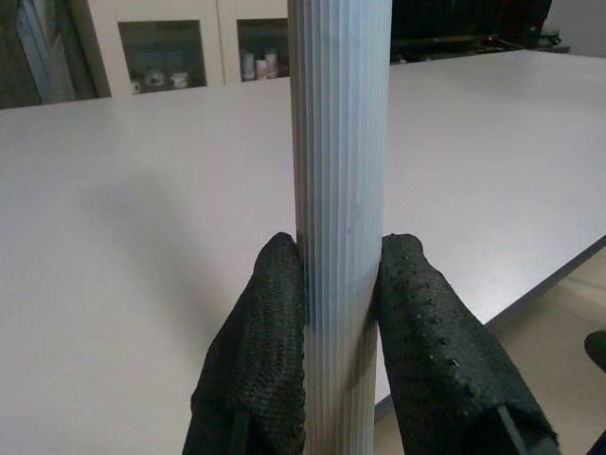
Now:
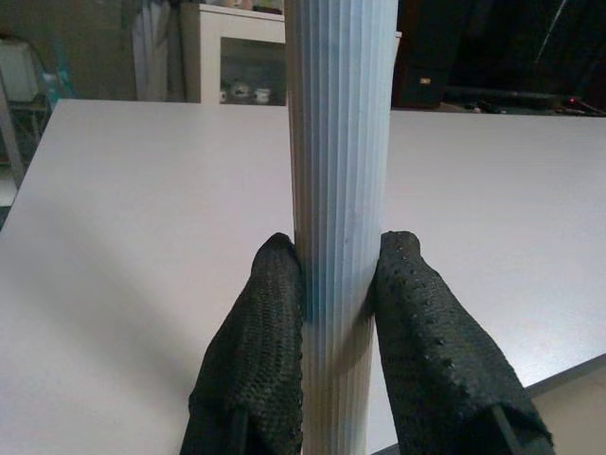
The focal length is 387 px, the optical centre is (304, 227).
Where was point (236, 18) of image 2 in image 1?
[129, 0]
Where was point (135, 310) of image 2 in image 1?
[16, 346]
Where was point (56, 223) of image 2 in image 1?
out of view
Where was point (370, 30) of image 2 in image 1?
moved
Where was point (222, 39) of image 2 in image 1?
[120, 24]
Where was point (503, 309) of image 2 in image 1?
[437, 256]
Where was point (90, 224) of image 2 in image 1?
out of view
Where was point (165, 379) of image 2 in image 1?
[51, 424]
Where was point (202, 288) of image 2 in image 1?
[101, 303]
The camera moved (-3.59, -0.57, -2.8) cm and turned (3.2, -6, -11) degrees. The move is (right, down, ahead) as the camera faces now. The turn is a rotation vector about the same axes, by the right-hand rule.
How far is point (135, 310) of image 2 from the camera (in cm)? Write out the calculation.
Match in image 1: (16, 346)
Lens distortion: small
Corrected for the turn = (16, 346) rotated by (-3.2, 6, 11) degrees = (53, 310)
Shift in x = 53 − 135 = -82 px
Pixels from centre = 53 − 304 = -251 px
Depth = (focal length × move right − pixels from centre × move ahead) / shift = (387 × (-3.59) − (-251) × (-2.8)) / (-82) = (-1389.33 − 702.8) / (-82) = -2092.13 / (-82) = 25.5 cm
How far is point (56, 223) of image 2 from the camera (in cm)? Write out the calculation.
Match in image 1: out of view, so can't triangulate
Estimated depth ≈ 33.0 cm
